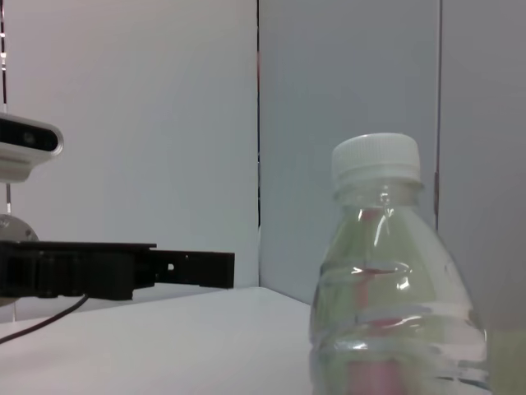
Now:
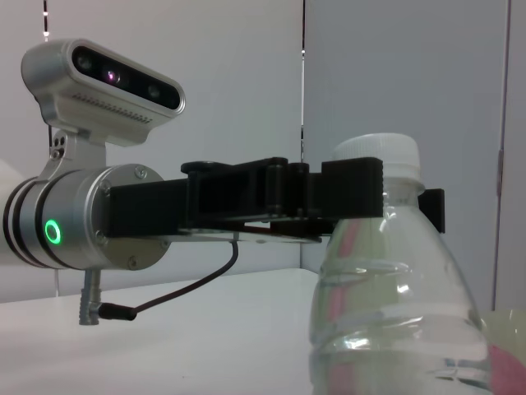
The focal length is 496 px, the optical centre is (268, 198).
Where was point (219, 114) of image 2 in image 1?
[177, 138]
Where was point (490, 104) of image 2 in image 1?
[426, 130]
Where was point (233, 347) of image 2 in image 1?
[191, 365]
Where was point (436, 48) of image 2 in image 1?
[378, 78]
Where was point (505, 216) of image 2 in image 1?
[442, 232]
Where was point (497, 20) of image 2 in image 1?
[430, 53]
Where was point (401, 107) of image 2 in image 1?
[348, 132]
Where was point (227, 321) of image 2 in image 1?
[185, 340]
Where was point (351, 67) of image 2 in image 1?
[302, 94]
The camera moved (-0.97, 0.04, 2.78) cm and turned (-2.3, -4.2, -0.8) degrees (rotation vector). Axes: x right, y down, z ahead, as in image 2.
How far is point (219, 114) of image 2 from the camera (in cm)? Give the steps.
Same point in image 1: (177, 138)
Lens distortion: small
Corrected for the turn = (177, 138) rotated by (2.3, 4.2, 0.8) degrees = (215, 117)
Disparity in x = 215 - 219 = -4 px, too small to triangulate
Estimated depth ≈ 79.5 cm
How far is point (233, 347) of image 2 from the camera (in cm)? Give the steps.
Same point in image 1: (191, 365)
Lens distortion: small
Corrected for the turn = (191, 365) rotated by (2.3, 4.2, 0.8) degrees = (226, 341)
Disparity in x = 226 - 233 = -7 px, too small to triangulate
Estimated depth ≈ 53.2 cm
